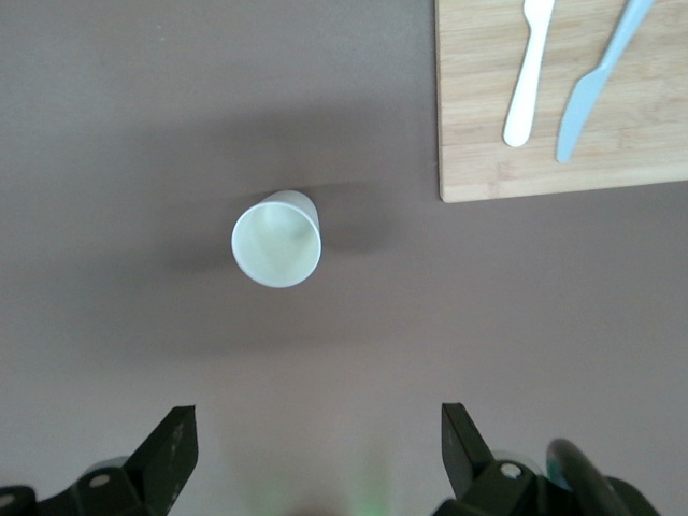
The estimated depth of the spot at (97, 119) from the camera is 39 centimetres.
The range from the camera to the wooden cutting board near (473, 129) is 37 centimetres.
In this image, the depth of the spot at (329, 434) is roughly 54 centimetres.
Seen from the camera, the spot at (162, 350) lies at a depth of 49 centimetres.
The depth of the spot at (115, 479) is 10 centimetres.
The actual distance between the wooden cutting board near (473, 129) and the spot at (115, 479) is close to 36 centimetres.
